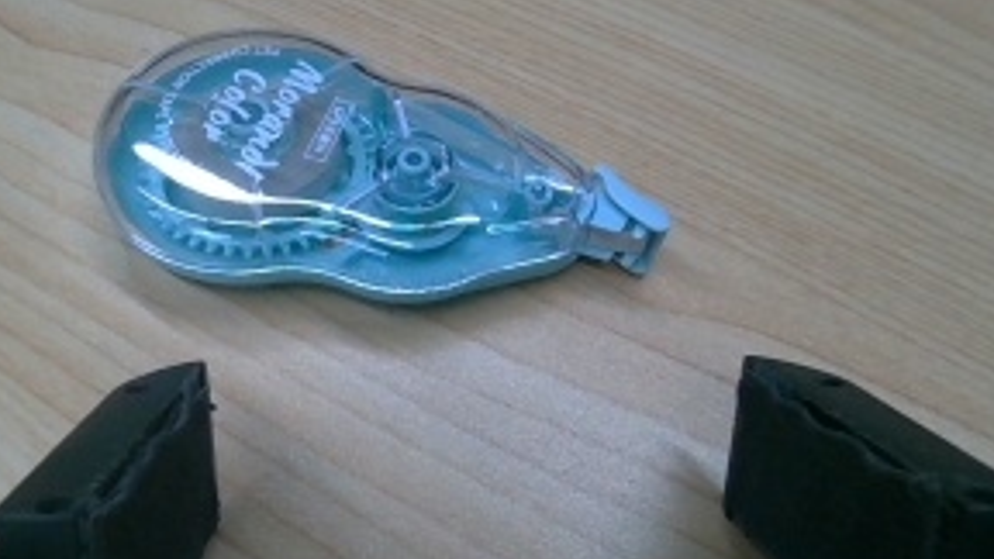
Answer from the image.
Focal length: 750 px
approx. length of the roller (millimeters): 92
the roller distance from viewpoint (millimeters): 120
